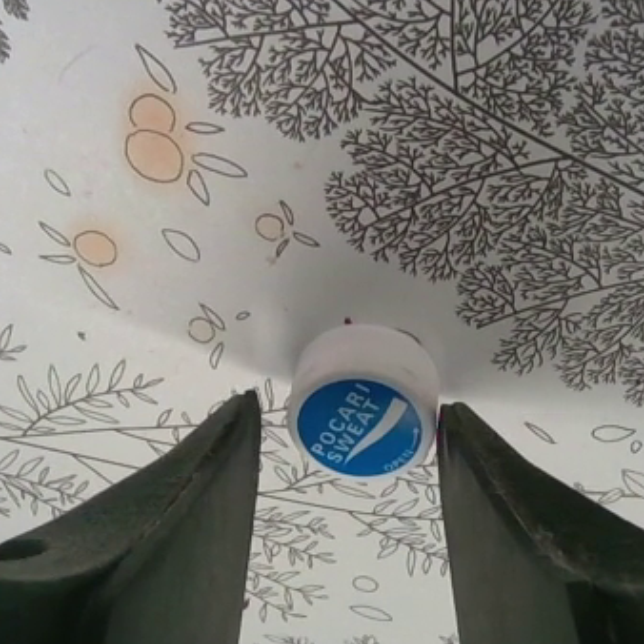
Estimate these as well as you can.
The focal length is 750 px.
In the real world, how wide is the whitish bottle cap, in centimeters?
2.8 centimeters.
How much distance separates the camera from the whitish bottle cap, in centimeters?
13.5 centimeters.
